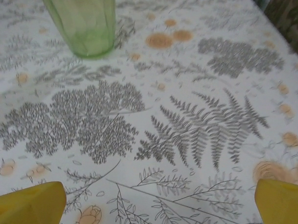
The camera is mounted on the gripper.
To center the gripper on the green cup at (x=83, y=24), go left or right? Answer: left
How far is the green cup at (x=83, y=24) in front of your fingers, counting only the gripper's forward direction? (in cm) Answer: about 16.8 centimeters
